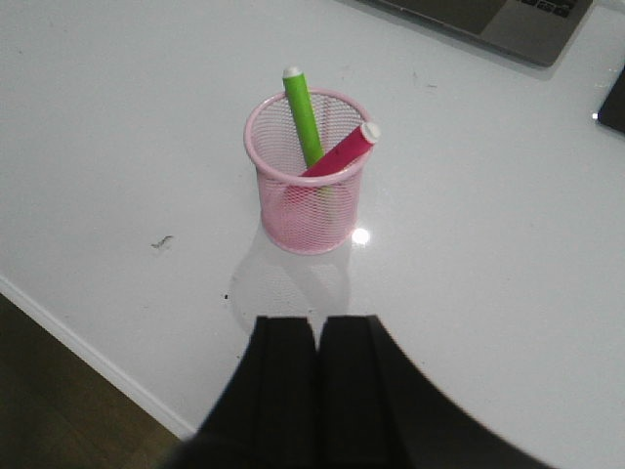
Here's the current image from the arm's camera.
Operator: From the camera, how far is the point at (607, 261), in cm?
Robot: Roughly 38.8 centimeters.
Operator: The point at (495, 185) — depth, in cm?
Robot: Roughly 43.1 centimeters.
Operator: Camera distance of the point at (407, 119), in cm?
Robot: Roughly 47.7 centimeters.
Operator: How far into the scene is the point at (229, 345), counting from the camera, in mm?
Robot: Roughly 350 millimeters.
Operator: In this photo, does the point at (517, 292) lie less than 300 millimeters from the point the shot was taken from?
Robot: Nope.
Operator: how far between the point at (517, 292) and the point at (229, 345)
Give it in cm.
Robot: Roughly 22.2 centimeters.
